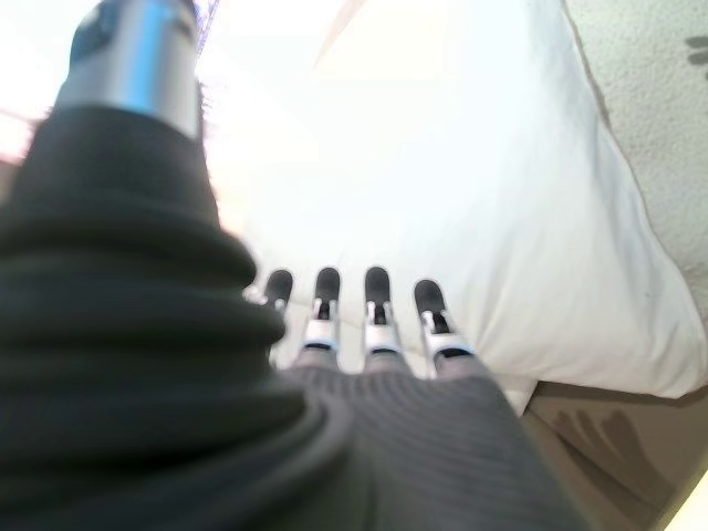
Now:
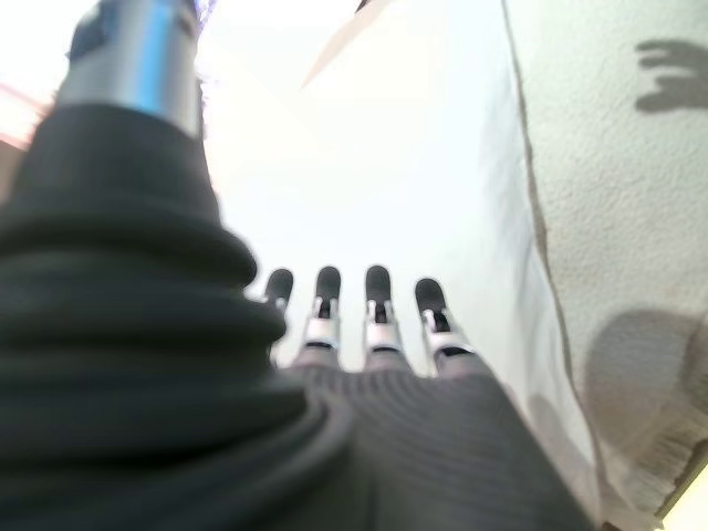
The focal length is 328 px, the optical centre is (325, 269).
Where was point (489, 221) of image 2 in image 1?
[547, 116]
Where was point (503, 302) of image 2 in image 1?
[575, 188]
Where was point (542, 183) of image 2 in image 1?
[596, 70]
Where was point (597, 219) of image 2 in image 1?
[657, 94]
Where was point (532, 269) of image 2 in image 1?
[600, 152]
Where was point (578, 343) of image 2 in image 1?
[655, 218]
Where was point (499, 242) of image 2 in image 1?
[561, 133]
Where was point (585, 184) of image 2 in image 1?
[640, 62]
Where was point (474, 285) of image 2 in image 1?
[541, 180]
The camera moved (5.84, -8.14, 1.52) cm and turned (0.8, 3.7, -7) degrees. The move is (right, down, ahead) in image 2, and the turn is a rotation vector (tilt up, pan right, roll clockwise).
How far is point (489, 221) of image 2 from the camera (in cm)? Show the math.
Match in image 1: (547, 116)
Lens distortion: small
With the camera's turn undone = (547, 116) rotated by (-0.8, -3.7, 7) degrees = (532, 153)
Disparity in y = 153 - 221 = -68 px
Pixels from centre = 153 - 269 = -116 px
Depth = (focal length * move down - pixels from centre * move ahead) / disparity = (328 * (-8.14) - (-116) * 1.52) / (-68) = (-2669.92 - (-176.32)) / (-68) = -2493.6 / (-68) = 36.7 cm
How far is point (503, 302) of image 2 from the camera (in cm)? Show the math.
Match in image 1: (575, 188)
Lens distortion: small
With the camera's turn undone = (575, 188) rotated by (-0.8, -3.7, 7) degrees = (550, 225)
Disparity in y = 225 - 302 = -77 px
Pixels from centre = 225 - 269 = -44 px
Depth = (focal length * move down - pixels from centre * move ahead) / disparity = (328 * (-8.14) - (-44) * 1.52) / (-77) = (-2669.92 - (-66.88)) / (-77) = -2603.04 / (-77) = 33.8 cm
